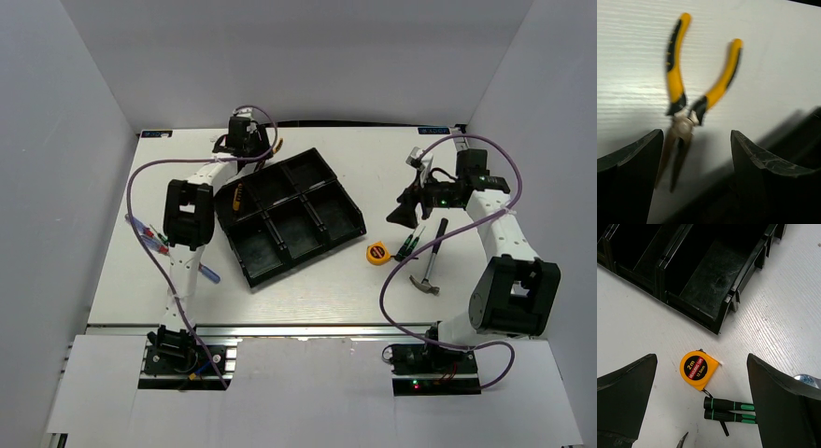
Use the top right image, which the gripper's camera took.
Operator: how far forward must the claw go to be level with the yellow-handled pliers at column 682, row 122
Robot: 1.9 cm.
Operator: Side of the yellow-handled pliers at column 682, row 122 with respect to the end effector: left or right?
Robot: Left.
